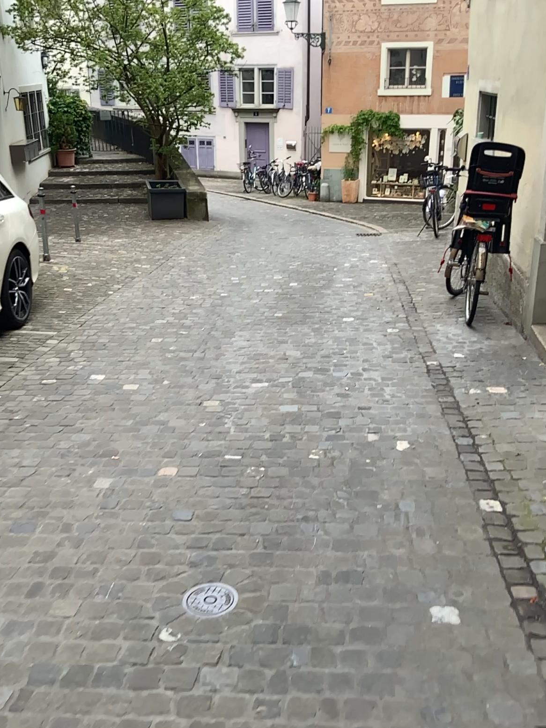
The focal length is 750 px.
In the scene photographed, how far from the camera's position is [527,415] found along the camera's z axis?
397 cm

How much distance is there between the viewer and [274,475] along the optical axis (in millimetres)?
3401

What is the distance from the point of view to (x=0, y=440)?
3.89 m

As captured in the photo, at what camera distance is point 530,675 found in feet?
6.97

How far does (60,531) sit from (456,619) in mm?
1550

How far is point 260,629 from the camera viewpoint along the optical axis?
236cm

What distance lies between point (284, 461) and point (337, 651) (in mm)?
1351

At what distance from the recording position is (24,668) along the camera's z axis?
7.29 ft

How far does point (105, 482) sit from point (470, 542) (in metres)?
1.61

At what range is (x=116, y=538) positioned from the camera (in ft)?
9.57

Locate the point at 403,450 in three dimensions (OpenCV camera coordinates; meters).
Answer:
(0.63, 0.42, 3.61)

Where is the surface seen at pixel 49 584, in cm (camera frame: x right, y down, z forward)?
(-78, 77, 263)

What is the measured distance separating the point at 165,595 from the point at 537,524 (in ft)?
4.78

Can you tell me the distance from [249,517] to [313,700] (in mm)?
1052

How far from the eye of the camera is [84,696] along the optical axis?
2.10 m

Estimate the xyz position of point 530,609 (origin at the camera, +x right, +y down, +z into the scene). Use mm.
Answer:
(832, 790, 2424)

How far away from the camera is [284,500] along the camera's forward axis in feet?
10.4
